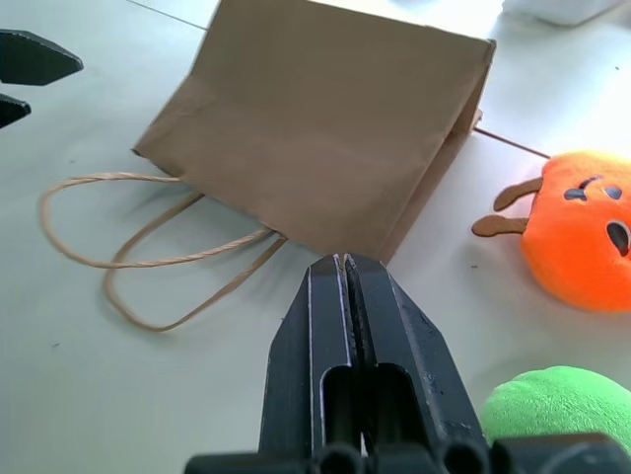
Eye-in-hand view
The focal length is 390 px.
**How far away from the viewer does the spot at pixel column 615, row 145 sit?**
0.266 m

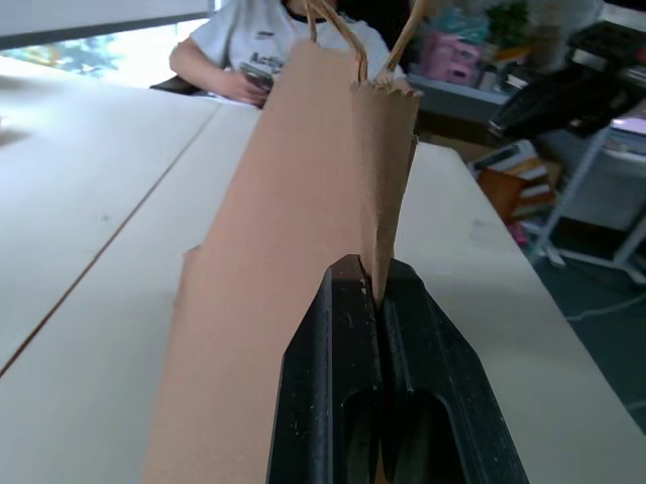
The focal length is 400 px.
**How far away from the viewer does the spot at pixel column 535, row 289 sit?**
0.380 m

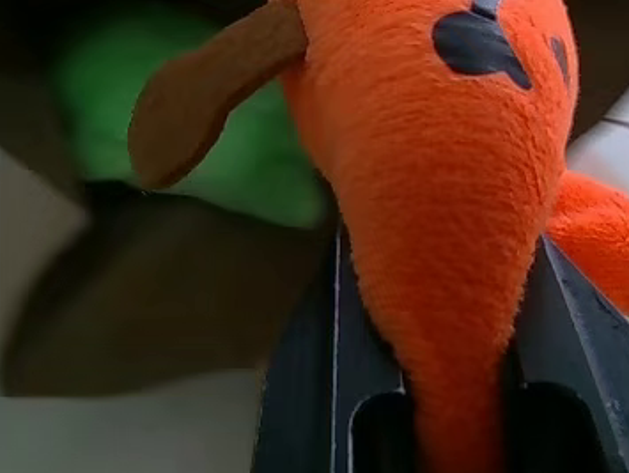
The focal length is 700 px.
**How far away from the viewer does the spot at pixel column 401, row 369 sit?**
0.064 m

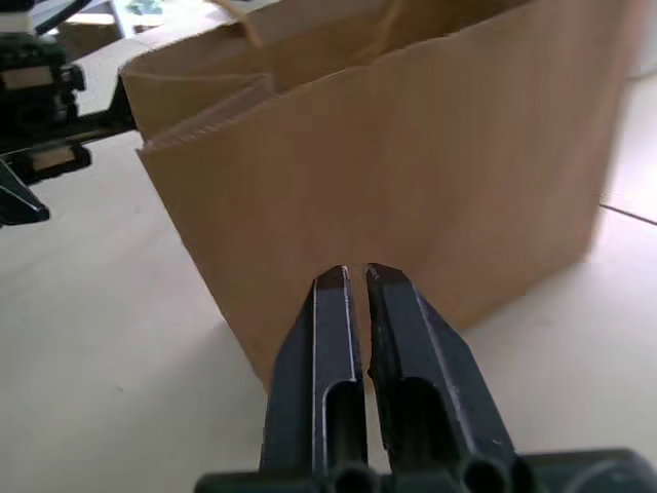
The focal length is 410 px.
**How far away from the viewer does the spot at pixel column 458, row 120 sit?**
0.135 m

